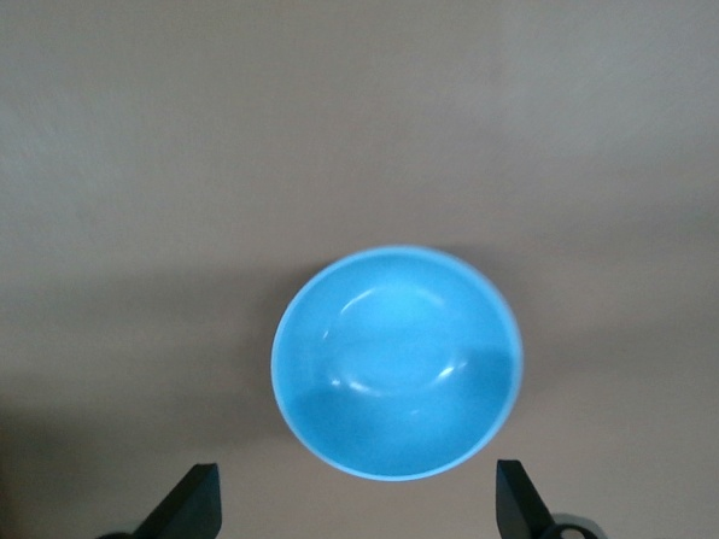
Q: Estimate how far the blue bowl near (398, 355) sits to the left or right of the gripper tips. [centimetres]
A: Roughly 1.6 cm to the right.
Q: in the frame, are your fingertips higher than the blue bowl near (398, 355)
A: No.
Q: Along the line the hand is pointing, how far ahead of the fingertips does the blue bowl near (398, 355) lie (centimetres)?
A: Around 12.6 cm to go.
